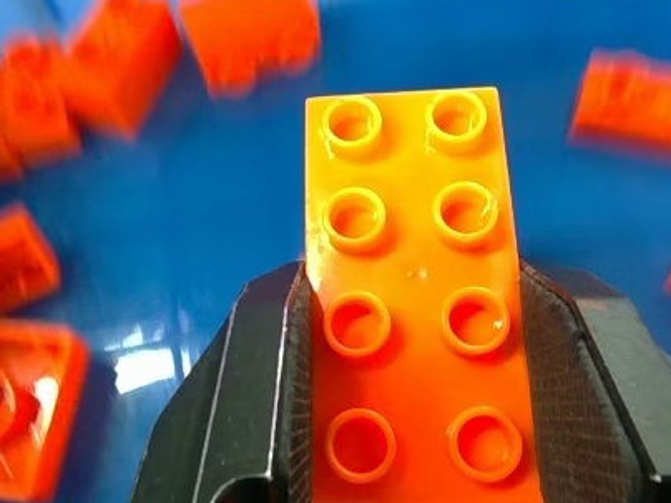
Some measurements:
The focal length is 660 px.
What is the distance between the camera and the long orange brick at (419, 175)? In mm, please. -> About 103 mm
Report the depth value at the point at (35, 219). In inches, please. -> About 6.7 in
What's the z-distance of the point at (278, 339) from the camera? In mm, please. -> About 74 mm
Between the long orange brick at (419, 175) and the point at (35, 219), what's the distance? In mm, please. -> About 114 mm
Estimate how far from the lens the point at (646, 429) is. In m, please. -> About 0.063 m
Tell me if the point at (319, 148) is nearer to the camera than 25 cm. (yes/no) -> Yes
